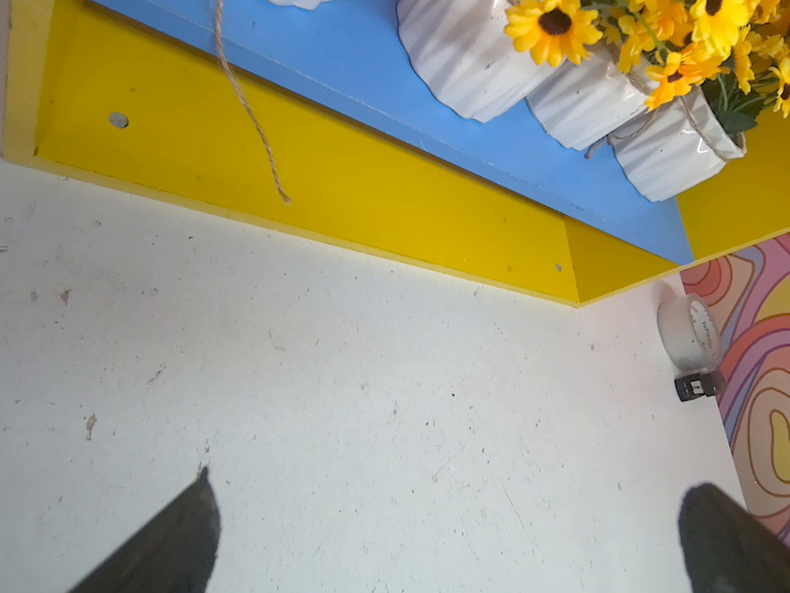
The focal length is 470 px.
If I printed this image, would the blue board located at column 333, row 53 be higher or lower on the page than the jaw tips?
higher
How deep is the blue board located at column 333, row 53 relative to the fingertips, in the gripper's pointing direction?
approximately 18.0 centimeters
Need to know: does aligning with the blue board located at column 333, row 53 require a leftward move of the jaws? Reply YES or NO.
YES
